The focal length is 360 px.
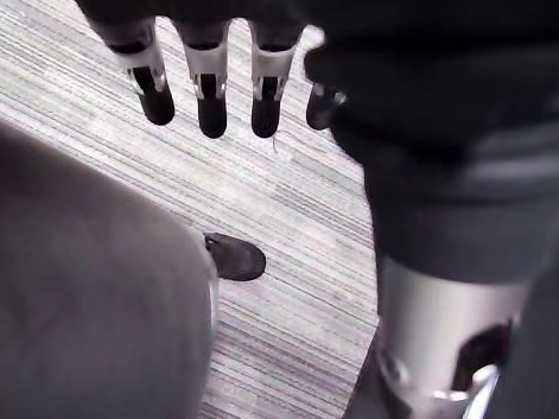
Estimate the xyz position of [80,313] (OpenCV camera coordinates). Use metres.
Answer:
(-0.071, 0.037, 0.122)

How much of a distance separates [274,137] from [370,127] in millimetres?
549

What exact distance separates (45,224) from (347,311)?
0.532 m

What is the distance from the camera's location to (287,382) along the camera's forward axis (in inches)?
21.54

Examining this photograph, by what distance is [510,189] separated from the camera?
0.196ft

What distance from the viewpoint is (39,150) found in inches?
5.32

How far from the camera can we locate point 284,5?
73 millimetres

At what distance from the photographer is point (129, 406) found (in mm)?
138

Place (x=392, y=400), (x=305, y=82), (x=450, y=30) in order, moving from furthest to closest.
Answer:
(x=305, y=82) → (x=392, y=400) → (x=450, y=30)

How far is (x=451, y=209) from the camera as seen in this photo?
0.064 meters

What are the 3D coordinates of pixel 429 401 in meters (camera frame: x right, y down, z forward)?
(0.036, 0.047, 0.091)

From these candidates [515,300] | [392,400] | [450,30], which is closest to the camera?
[450,30]

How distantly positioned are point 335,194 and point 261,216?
0.437 ft

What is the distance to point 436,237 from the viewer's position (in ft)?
0.225

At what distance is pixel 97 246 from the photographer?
136 mm

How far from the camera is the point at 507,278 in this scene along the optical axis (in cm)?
7.1

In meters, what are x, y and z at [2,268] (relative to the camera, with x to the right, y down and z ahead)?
(-0.083, 0.018, 0.102)

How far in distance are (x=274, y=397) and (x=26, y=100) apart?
1.896 ft

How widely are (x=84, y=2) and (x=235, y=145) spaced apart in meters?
0.501

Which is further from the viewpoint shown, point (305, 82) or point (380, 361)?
point (305, 82)

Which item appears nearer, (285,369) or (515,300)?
(515,300)

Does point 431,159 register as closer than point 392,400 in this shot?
Yes
